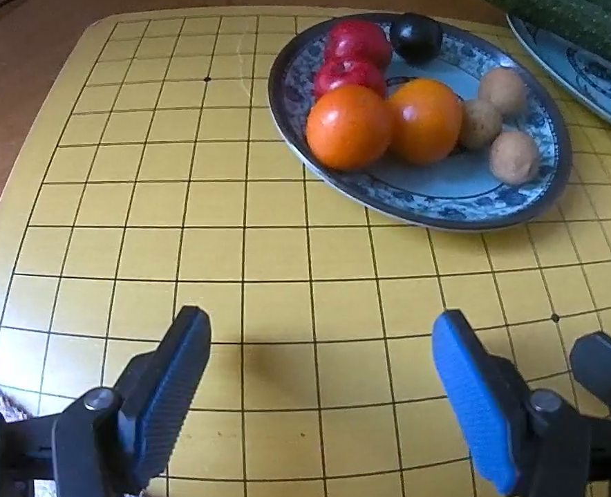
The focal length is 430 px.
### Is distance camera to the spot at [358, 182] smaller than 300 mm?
yes

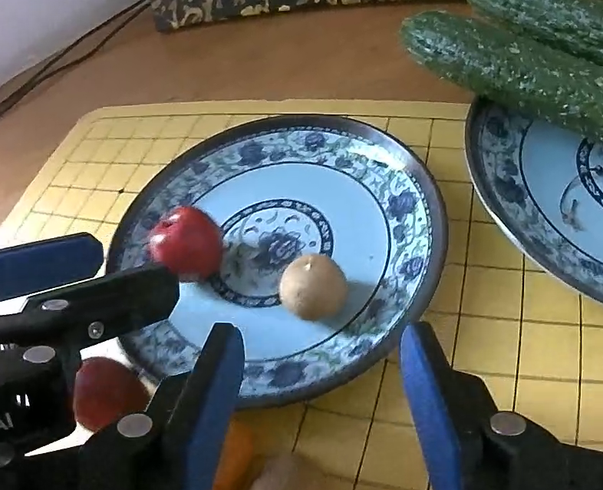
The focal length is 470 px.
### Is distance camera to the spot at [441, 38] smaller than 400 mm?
yes

